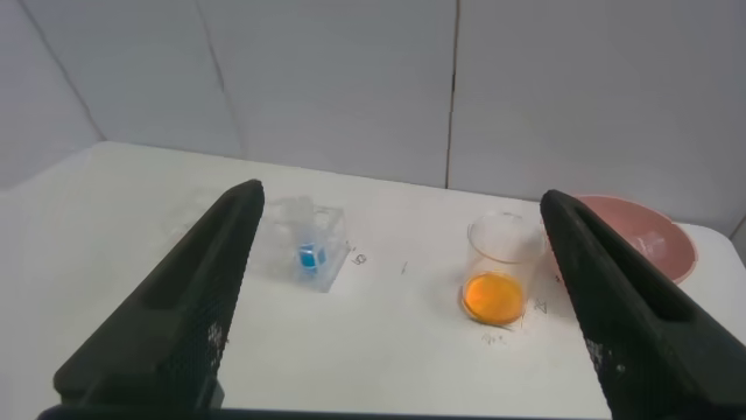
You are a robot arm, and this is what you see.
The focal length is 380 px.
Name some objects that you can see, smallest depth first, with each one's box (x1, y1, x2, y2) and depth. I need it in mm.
1. clear cup: [462, 212, 547, 324]; 425 mm
2. pink bowl: [550, 195, 697, 284]; 452 mm
3. clear plastic bag: [248, 196, 350, 292]; 476 mm

